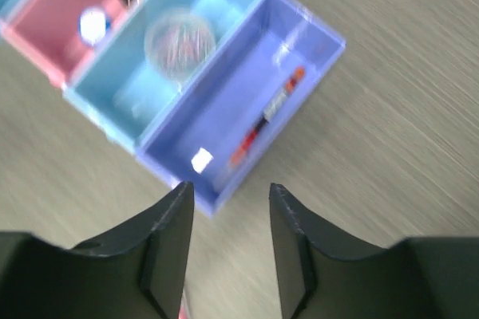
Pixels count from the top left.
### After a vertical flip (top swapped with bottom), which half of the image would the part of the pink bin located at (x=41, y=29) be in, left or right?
Left.

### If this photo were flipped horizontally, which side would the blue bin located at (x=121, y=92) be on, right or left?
Right.

